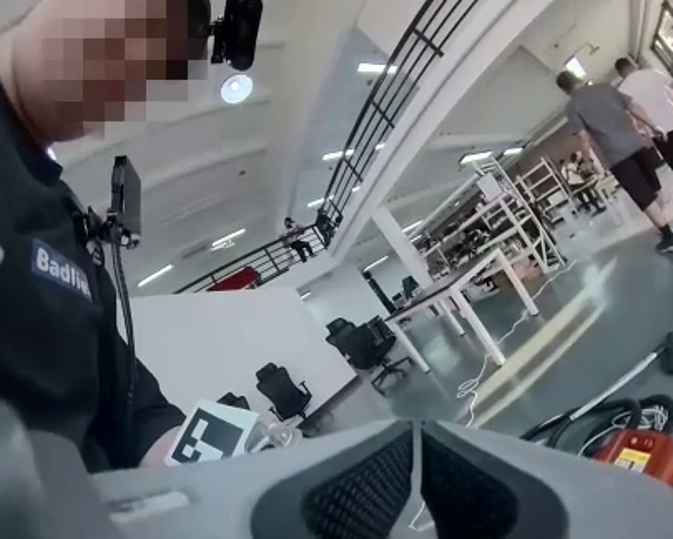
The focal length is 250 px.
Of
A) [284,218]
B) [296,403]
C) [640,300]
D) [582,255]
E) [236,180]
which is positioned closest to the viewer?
[640,300]

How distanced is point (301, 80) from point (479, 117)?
11.249 ft

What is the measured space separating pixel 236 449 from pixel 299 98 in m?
5.92

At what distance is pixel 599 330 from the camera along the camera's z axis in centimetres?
88.4

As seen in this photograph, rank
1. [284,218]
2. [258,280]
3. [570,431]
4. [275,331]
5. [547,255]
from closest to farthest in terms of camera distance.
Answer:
[570,431], [547,255], [275,331], [258,280], [284,218]

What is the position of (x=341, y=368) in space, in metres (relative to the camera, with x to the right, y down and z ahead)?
(0.033, 1.684, 4.166)

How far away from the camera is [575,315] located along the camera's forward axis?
1.19 m

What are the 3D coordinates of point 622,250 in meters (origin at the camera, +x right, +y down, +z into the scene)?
(2.492, -0.251, 1.310)

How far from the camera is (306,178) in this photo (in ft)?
24.90

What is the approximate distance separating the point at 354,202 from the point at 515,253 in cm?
294.2

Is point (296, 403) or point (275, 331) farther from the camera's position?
point (275, 331)

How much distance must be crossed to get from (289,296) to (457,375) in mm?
3294

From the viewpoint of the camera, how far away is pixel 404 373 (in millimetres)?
2858

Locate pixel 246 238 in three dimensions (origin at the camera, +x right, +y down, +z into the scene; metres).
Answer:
(-3.087, -1.055, 8.871)

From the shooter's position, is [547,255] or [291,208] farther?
[291,208]

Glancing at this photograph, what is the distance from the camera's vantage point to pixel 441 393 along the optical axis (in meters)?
1.75

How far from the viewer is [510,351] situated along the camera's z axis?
1.50m

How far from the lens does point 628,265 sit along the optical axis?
1.07m

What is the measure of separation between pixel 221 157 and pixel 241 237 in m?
3.08

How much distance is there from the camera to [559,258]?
7.861 feet

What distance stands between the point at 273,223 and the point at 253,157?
106.83 inches

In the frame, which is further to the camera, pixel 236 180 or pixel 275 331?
pixel 236 180

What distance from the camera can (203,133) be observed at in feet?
17.46
